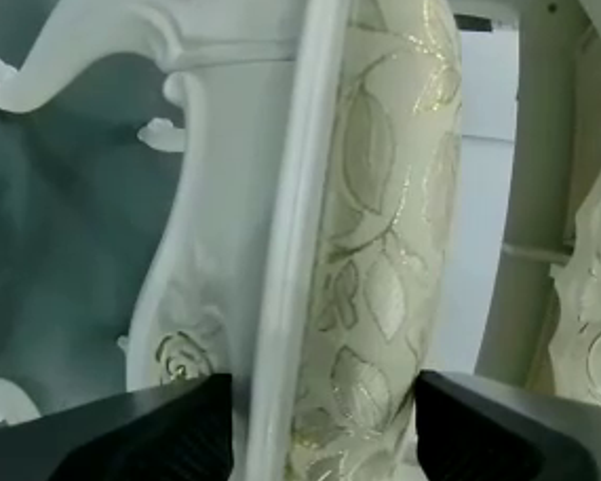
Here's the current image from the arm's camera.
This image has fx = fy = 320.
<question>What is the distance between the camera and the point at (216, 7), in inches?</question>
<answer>3.0 in</answer>
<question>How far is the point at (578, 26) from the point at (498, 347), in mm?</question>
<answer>540 mm</answer>
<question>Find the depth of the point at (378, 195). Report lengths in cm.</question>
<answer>7.4 cm</answer>
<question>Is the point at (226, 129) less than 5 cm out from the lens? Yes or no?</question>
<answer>No</answer>
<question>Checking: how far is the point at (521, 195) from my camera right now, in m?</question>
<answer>0.425 m</answer>
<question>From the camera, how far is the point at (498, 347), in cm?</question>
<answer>45.6 cm</answer>
